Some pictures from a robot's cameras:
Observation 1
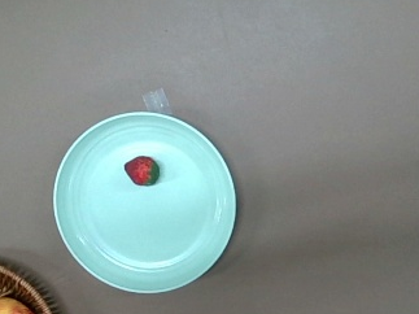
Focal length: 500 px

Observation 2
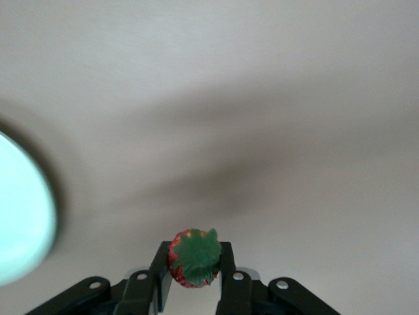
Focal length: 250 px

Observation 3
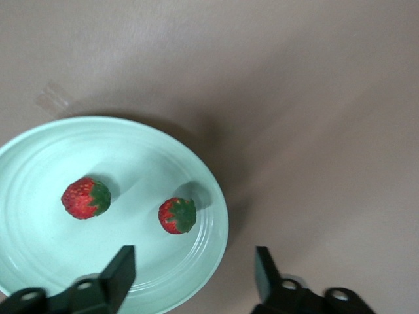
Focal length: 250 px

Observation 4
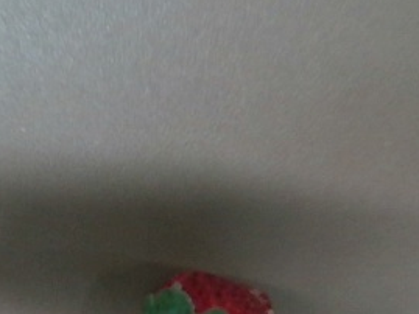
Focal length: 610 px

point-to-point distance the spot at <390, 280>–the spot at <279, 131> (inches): 2.2
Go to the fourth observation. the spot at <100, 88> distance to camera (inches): 6.0
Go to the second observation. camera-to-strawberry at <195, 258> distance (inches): 5.3
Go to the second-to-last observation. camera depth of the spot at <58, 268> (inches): 8.9
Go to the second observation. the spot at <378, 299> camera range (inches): 13.8
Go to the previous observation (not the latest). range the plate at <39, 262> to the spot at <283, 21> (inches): 11.2
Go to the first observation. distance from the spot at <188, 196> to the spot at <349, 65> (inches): 8.6
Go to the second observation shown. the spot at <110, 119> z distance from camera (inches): 10.0
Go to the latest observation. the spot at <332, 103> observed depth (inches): 6.6
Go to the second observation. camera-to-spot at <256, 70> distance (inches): 9.7
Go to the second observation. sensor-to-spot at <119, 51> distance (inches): 9.2
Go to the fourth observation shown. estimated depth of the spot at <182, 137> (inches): 6.3
